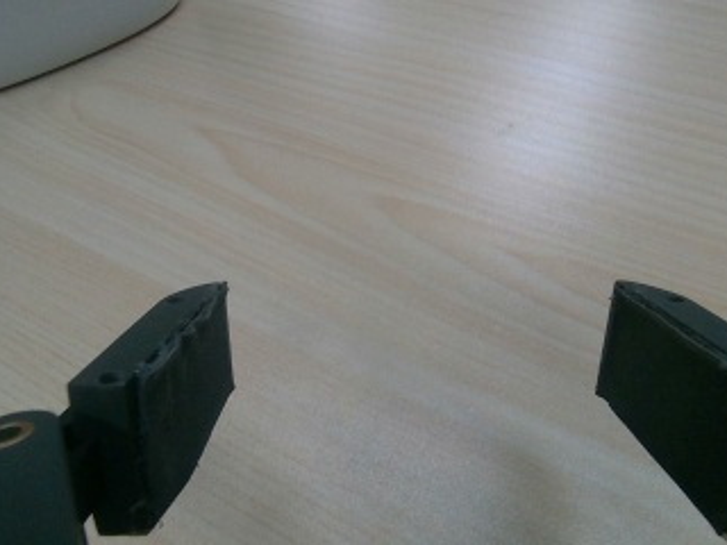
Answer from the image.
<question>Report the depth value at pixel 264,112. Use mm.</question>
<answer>215 millimetres</answer>
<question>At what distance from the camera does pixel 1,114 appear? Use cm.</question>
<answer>21.5 centimetres</answer>
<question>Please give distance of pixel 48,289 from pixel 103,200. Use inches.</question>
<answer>1.6 inches</answer>
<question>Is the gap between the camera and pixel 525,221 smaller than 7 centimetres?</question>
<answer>nope</answer>
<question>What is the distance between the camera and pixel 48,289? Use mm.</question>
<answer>159 millimetres</answer>
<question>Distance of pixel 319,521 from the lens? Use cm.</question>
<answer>11.8 centimetres</answer>
